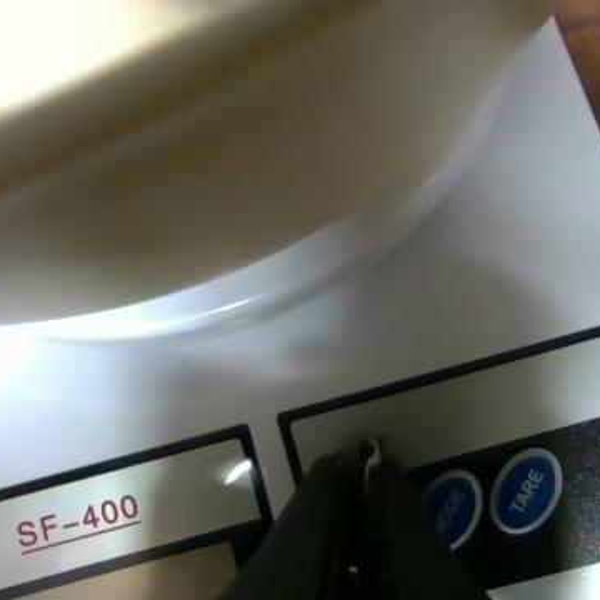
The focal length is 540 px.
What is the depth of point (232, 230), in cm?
9.6
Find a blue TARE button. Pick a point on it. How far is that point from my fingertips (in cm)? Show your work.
Where the fingertips would meet: pixel (355, 492), depth ≈ 9.5 cm
Blue TARE button: pixel (527, 489), depth ≈ 9.4 cm
Forward = object depth − fingertip depth = 9.4 − 9.5 = -0.1 cm
Right of the fingertips ≈ 3.0 cm
Down from the fingertips ≈ -0.1 cm
Straight-line distance = √(forward² + right² + down²) = √((-0.1)² + 3.0² + (-0.1)²) = 3.0 cm
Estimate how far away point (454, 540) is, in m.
0.094
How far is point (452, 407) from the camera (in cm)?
9.6
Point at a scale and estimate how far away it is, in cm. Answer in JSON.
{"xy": [85, 465], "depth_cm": 9.8}
